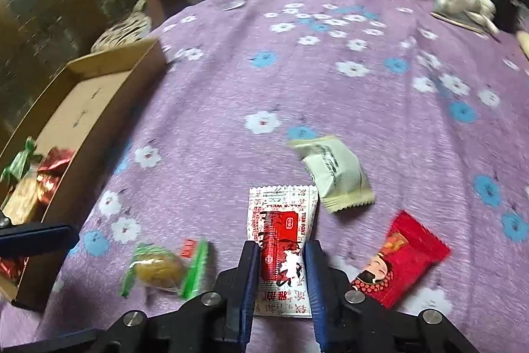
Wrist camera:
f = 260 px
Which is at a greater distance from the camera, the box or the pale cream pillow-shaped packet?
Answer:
box
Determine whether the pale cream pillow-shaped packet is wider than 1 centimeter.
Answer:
Yes
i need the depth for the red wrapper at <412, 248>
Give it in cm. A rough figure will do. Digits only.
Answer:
10
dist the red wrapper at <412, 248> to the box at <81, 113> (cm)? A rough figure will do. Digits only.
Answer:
35
